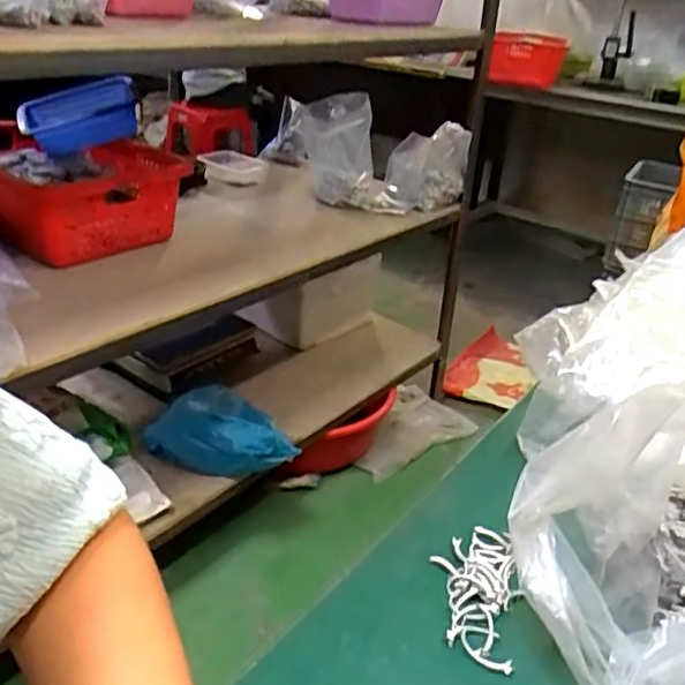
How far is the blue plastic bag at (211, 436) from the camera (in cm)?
128.3
